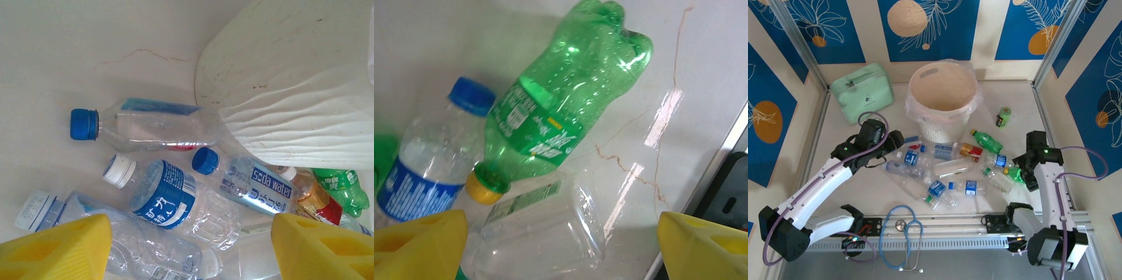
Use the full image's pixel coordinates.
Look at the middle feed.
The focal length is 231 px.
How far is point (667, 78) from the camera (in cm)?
17.6
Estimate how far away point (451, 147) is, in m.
0.158
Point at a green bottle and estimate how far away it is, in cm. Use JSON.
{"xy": [561, 116], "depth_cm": 13.3}
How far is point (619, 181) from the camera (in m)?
0.200
